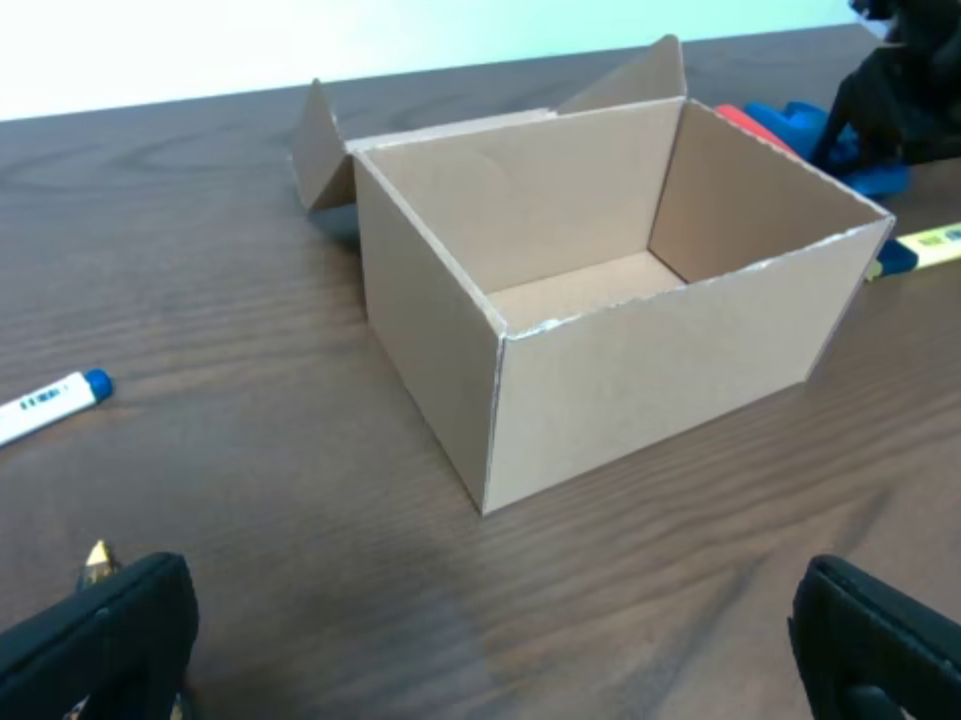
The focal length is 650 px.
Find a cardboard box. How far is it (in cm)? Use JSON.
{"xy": [615, 257], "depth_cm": 40.9}
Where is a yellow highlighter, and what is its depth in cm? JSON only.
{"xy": [927, 249], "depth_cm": 41.5}
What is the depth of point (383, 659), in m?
0.224
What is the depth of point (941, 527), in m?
0.278
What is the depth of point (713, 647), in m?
0.235
